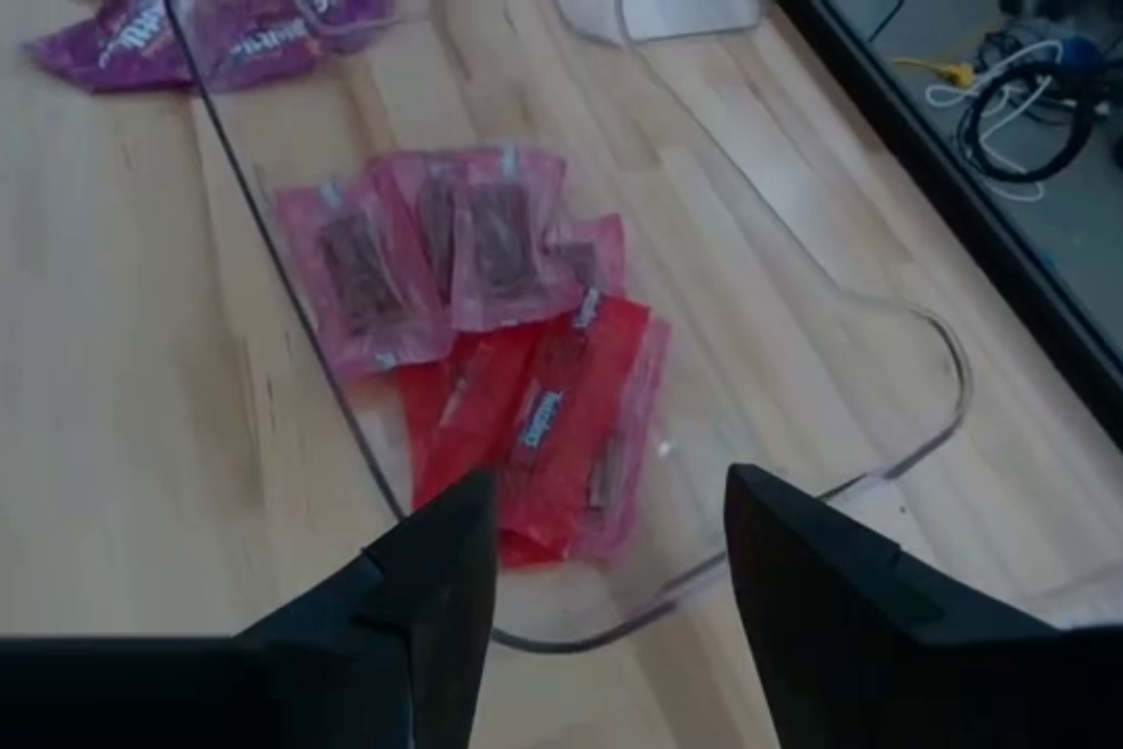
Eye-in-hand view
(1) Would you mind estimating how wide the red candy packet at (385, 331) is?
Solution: I'd put it at 5.1 cm.
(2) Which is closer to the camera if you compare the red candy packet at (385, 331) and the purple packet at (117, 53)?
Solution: It looks like the red candy packet is nearer.
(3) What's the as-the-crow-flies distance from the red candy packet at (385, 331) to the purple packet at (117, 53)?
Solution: It's about 20.9 cm.
